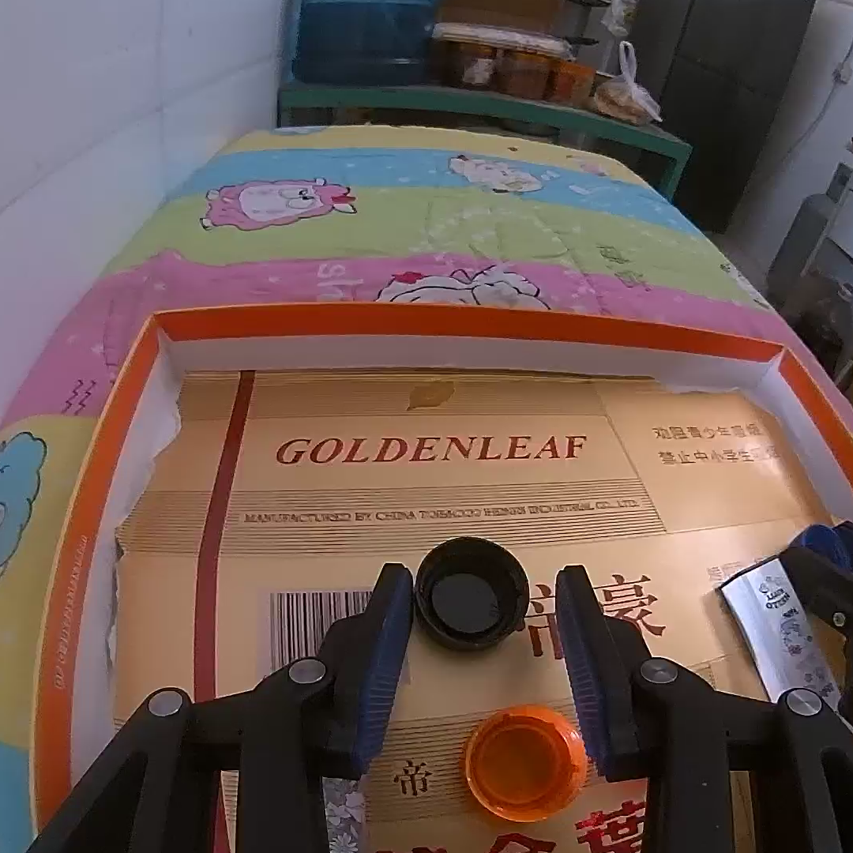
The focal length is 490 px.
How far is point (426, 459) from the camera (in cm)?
17.0
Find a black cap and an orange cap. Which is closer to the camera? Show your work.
Black cap: at (467, 589), depth: about 13.0 cm
Orange cap: at (525, 764), depth: about 10.7 cm
Comparison: 10.7 < 13.0
Closer: orange cap
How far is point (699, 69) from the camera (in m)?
1.33
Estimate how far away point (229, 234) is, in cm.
26.1
